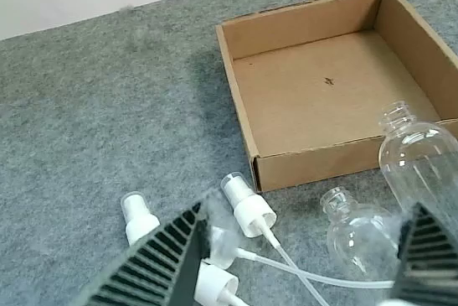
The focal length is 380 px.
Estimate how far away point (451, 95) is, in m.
0.26
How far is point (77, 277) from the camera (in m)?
0.24
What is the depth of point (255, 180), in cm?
24.7
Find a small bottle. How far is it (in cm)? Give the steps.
Position in the image: (357, 230)
Edges: (353, 279), (361, 203)
Span in the image = sqrt((361 - 353)^2 + (279 - 203)^2) = 76 px
Real span: about 4.9 cm
Depth = focal length * real span / span in the image = 380 * 4.9 / 76 = 24.5 cm
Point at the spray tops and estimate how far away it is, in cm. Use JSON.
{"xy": [249, 209], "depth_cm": 23.1}
